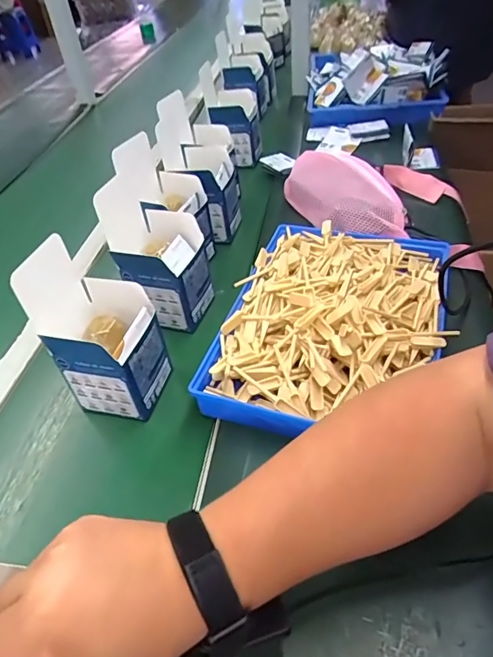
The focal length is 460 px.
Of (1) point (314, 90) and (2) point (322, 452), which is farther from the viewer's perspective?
(1) point (314, 90)

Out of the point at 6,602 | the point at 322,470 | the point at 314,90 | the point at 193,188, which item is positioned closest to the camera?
the point at 6,602

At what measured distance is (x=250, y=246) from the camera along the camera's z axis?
0.762 metres

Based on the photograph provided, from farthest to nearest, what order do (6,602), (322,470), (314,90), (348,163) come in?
1. (314,90)
2. (348,163)
3. (322,470)
4. (6,602)

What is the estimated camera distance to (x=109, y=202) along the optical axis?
0.526 metres

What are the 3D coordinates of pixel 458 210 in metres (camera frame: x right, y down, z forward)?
(0.356, -0.198, 0.777)

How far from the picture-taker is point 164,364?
1.741 ft

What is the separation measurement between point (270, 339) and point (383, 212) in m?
0.272

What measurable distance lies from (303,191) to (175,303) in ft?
1.044

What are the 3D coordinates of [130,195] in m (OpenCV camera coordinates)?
(-0.144, -0.165, 0.573)

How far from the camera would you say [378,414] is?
0.299 meters

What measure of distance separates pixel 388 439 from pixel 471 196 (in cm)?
107.5

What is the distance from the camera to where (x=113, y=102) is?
1.295m

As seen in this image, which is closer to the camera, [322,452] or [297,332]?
[322,452]

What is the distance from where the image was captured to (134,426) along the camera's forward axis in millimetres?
499

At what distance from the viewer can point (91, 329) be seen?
0.478m

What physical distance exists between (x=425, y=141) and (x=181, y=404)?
30.50 inches

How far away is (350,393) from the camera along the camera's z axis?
0.449 m

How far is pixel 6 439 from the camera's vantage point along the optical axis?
1.663ft

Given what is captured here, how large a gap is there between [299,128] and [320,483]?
2.938 ft

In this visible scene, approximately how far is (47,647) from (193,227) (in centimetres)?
45.1

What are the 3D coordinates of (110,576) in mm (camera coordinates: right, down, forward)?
(-71, 130, 244)

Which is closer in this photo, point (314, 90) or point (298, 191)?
point (298, 191)
